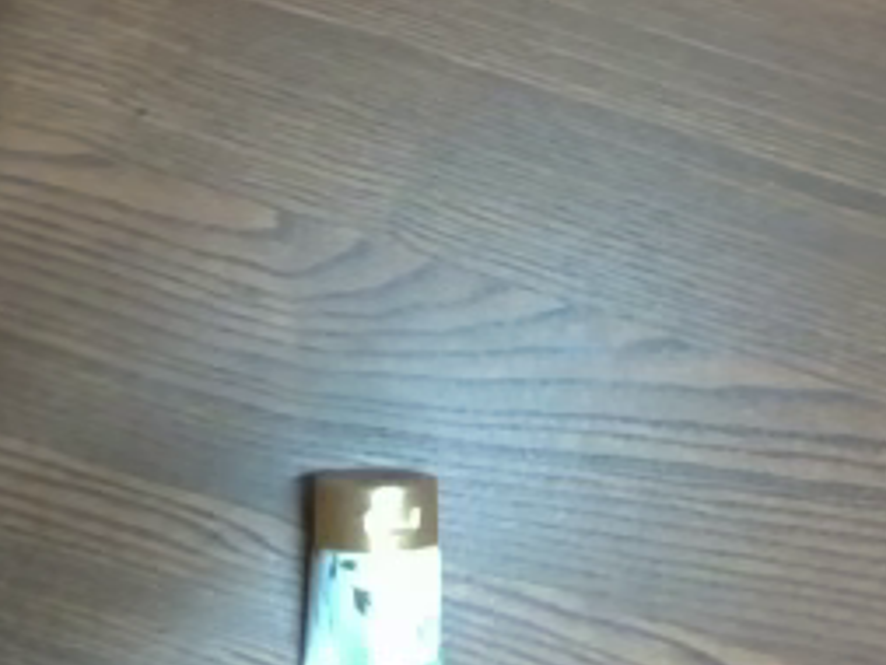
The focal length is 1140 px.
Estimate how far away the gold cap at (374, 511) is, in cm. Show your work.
Real span ≈ 4.7 cm
Edges: (313, 511), (435, 511)
Apparent span = 435 − 313 = 122 px
Depth = focal length × real span ÷ apparent span = 1140 × 4.7 ÷ 122 = 43.9 cm
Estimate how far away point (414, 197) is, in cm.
49.1
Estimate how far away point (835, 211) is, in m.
0.515
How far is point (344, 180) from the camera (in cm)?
48.8
